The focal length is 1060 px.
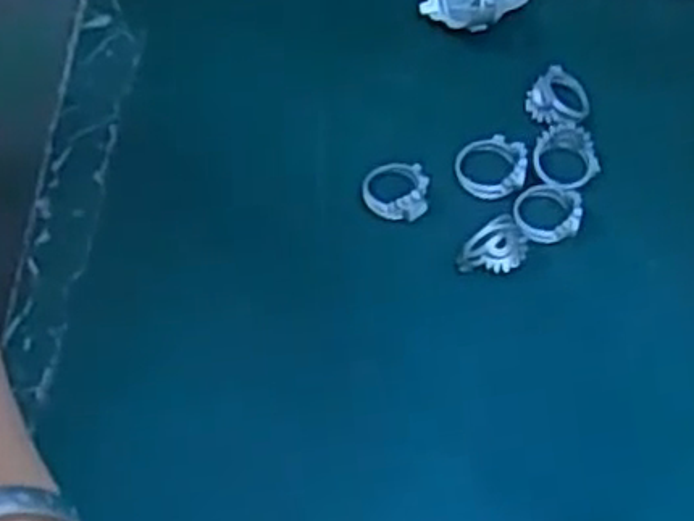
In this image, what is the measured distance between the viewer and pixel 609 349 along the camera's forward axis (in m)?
0.322

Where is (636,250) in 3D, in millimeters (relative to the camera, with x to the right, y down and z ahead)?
(94, -3, 339)

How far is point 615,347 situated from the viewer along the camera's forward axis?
32.2cm

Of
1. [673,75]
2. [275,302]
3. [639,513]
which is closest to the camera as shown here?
[639,513]

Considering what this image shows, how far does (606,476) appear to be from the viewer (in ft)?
0.994

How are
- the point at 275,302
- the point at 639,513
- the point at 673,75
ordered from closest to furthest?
the point at 639,513 → the point at 275,302 → the point at 673,75

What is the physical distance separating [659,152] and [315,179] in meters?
0.119

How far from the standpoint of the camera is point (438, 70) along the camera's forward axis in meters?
0.376

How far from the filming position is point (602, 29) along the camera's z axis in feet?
1.275

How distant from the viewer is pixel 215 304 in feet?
1.081

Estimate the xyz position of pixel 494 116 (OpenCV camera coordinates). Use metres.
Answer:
(0.051, -0.049, 0.361)

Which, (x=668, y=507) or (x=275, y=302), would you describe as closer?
(x=668, y=507)

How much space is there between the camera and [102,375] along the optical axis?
31.4 cm

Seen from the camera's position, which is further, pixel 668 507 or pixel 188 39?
pixel 188 39

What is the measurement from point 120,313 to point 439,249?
0.333 ft

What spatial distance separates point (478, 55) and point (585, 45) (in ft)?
0.129

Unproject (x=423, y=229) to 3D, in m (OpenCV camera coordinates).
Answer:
(0.025, -0.010, 0.342)

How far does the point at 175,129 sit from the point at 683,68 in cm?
18.3

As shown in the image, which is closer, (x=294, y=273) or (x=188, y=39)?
(x=294, y=273)

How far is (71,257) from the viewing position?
0.334m

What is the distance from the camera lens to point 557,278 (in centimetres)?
33.4

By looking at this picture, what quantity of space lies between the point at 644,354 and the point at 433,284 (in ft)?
0.227

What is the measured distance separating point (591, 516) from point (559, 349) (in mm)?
53
